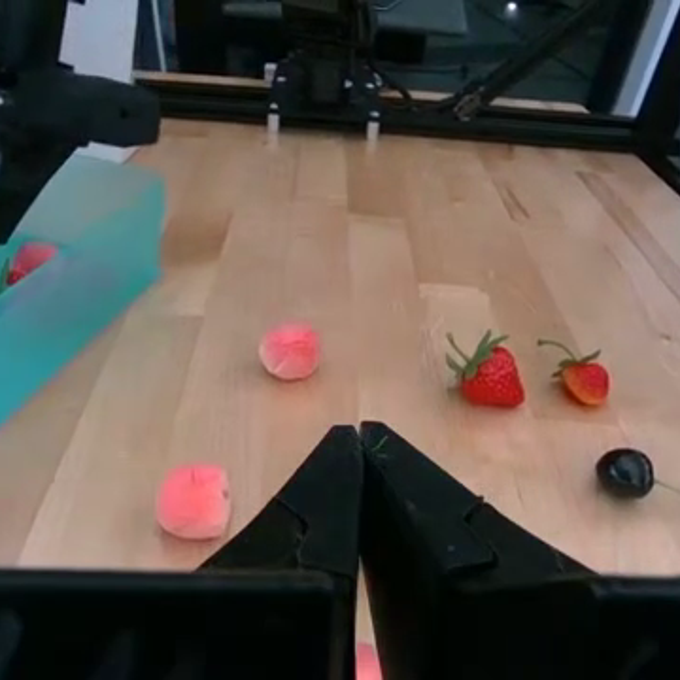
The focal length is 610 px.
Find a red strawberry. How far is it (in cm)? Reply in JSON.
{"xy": [492, 386], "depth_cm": 32.3}
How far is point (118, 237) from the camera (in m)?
0.352
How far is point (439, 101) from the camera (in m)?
0.684
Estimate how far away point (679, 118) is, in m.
0.644
